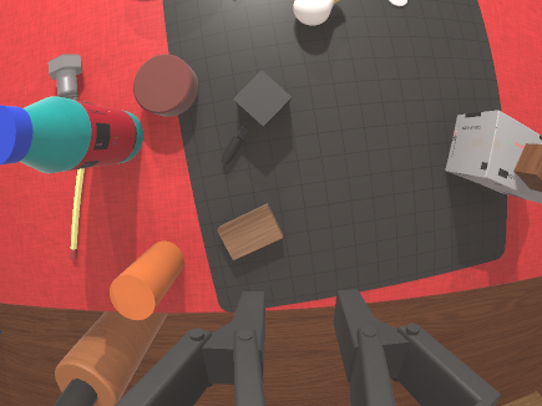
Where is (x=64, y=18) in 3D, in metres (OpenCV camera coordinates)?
(-0.208, -0.195, 0.233)

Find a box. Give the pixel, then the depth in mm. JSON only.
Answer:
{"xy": [492, 152], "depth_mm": 196}

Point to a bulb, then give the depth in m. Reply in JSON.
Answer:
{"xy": [317, 5], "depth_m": 0.210}

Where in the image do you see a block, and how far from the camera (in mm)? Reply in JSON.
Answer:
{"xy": [249, 232], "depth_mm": 254}

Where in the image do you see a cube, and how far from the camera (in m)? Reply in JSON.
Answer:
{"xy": [262, 100], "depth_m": 0.222}

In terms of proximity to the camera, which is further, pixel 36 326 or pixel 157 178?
pixel 36 326

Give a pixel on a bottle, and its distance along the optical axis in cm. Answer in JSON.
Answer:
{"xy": [60, 135], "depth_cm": 14.3}

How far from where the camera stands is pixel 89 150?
17.3 centimetres

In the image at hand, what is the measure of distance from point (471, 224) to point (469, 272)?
0.052m

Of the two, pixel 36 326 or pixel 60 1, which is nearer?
pixel 60 1

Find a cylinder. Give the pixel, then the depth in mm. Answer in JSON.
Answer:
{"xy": [146, 280], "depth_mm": 195}

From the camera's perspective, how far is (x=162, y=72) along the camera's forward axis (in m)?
0.221

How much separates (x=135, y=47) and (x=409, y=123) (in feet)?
0.833

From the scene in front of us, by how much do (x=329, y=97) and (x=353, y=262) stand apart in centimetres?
14.7

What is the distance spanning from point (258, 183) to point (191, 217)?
6.6 centimetres

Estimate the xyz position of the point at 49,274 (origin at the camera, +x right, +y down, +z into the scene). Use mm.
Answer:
(-245, 73, 277)

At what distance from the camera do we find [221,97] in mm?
251

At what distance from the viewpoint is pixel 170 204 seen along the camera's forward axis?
26.6cm

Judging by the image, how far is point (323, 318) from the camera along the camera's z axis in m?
1.114

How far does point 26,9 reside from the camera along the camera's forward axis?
22.7 cm

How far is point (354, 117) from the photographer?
0.833 feet

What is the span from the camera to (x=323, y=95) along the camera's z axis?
251 millimetres
